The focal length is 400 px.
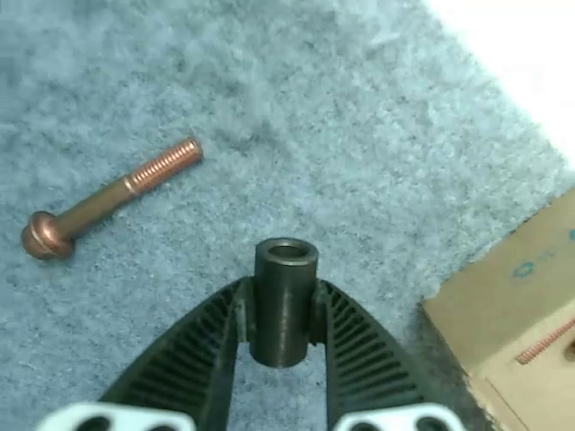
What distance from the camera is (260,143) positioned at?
0.16 meters

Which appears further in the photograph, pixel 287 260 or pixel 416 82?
pixel 416 82

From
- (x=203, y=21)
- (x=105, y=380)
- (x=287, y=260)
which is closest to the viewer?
(x=287, y=260)

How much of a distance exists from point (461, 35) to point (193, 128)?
105 mm

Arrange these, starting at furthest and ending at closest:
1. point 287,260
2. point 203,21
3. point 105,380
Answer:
point 105,380 > point 203,21 > point 287,260

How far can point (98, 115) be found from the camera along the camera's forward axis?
153 millimetres

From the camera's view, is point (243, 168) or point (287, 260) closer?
point (287, 260)

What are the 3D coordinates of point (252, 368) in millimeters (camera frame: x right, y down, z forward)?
(-21, 68, 182)

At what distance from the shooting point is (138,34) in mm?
147

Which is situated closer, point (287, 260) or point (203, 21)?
point (287, 260)

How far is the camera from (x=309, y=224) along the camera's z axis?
0.17m

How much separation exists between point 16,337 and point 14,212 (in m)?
0.06

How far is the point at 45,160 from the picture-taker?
157 mm

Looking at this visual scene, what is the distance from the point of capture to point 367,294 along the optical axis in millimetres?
174

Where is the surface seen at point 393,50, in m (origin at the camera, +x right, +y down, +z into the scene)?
(0.035, -0.061, 0.150)

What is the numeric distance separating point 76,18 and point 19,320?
12.5 cm

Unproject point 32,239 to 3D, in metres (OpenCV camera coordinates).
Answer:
(-0.098, 0.009, 0.150)

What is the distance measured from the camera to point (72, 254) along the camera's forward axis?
167 millimetres

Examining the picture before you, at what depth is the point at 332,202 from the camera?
6.44 inches

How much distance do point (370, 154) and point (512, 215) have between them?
6.5 cm

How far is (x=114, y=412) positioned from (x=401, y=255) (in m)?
0.13

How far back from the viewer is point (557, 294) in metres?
0.13

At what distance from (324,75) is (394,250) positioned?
0.07m
